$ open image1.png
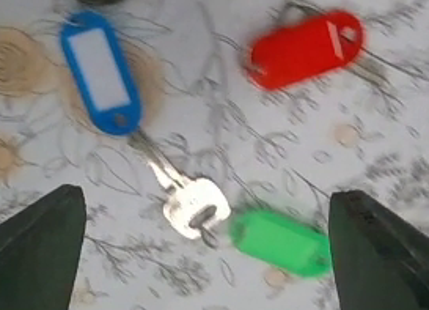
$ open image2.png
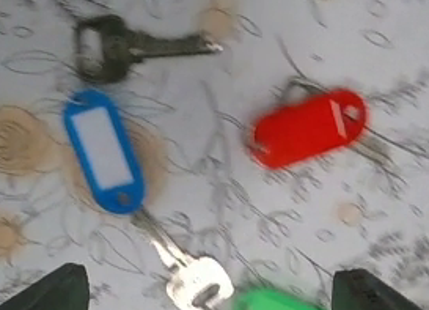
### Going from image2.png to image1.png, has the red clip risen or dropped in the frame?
risen

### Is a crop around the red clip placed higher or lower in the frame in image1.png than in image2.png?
higher

